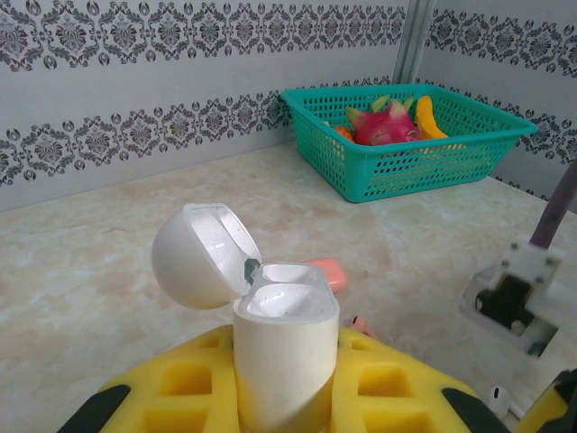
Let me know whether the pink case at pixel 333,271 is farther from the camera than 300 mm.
Yes.
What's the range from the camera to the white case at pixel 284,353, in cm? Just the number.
6.3
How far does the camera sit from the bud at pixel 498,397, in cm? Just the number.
27.9
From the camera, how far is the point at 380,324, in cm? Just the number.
34.8
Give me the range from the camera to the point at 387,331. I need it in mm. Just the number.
341
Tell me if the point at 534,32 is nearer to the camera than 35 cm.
No.
